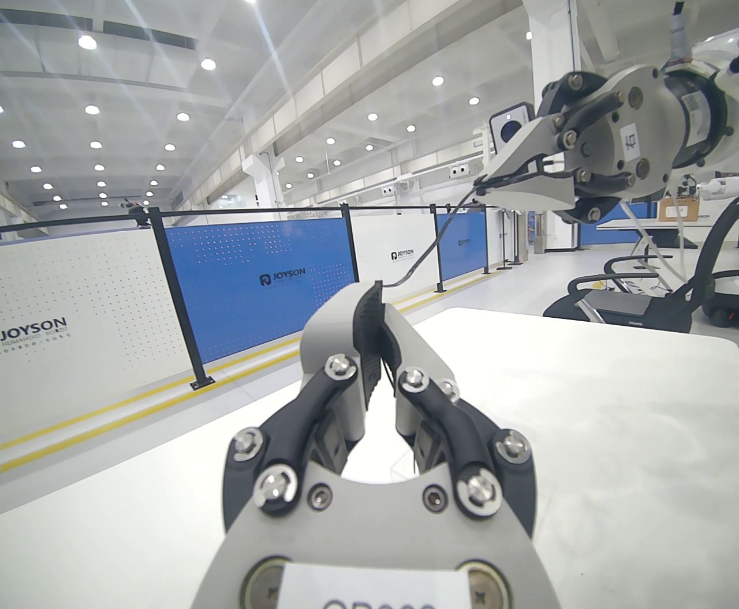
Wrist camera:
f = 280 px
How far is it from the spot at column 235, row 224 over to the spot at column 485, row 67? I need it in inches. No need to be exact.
184 in.

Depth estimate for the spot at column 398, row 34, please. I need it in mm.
3566 mm.

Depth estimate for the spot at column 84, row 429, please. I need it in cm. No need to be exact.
151 cm.

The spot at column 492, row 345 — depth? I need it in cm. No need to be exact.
55 cm.

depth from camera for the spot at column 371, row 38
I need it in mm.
3757 mm.

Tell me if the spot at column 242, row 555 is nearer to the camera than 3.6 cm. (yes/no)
No.

